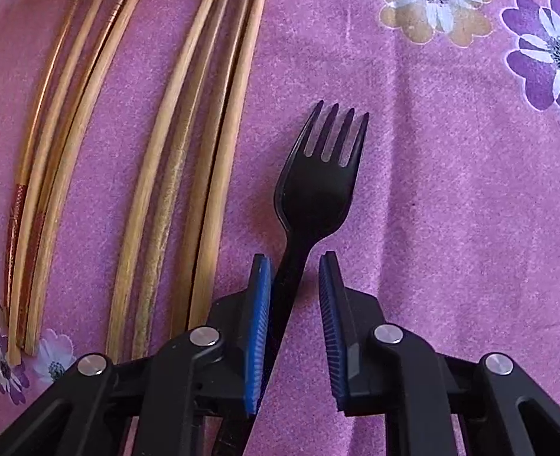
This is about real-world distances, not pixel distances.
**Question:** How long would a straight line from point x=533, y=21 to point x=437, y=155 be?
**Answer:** 4 inches

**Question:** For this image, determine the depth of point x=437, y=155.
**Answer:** 5 inches

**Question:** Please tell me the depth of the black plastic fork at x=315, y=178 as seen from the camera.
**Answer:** 5 inches

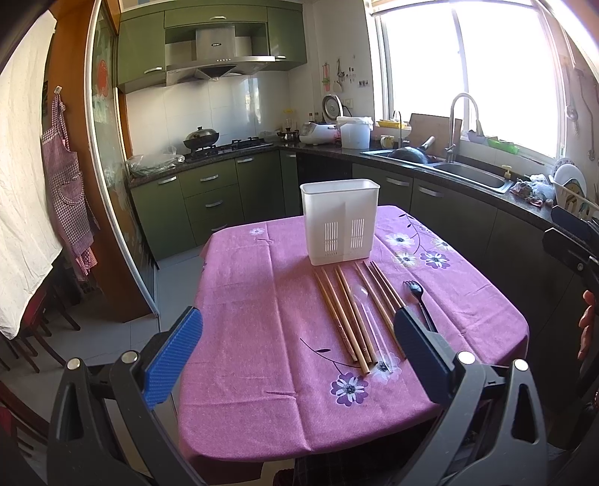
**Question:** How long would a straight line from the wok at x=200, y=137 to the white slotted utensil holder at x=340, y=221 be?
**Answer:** 68 inches

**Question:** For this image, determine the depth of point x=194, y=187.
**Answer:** 65 inches

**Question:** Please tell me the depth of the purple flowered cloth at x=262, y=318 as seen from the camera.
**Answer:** 14 inches

